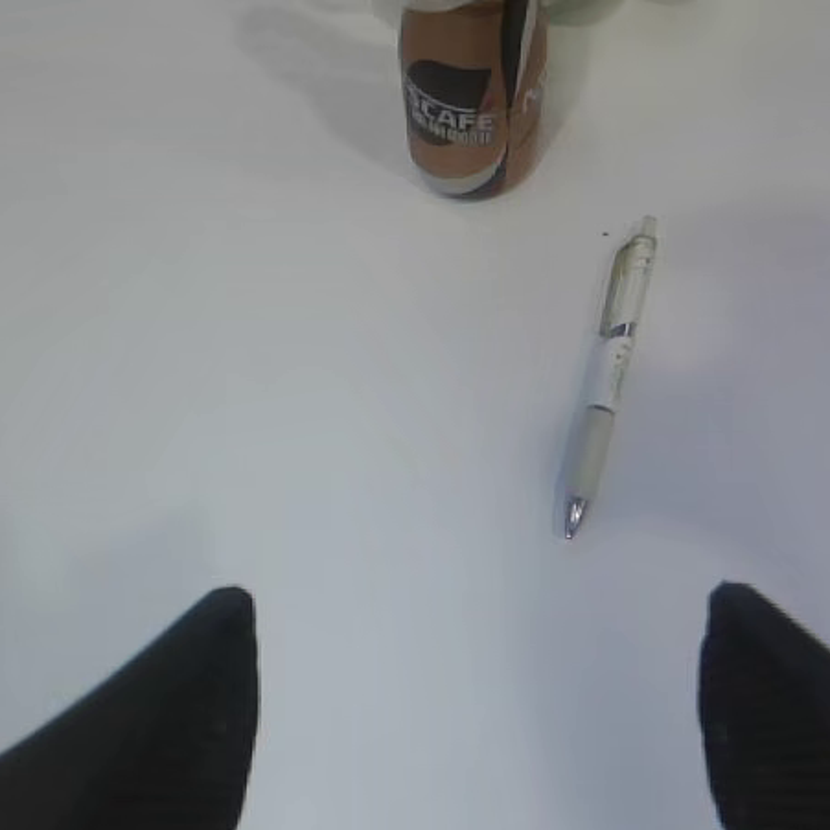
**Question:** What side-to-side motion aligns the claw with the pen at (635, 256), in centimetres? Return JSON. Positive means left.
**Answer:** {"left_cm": -7.0}

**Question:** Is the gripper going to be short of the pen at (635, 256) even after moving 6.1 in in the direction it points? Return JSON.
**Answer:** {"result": true}

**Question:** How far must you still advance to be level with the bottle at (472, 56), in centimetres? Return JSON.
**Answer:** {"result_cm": 24.4}

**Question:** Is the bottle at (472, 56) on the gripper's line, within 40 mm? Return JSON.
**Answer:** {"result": false}

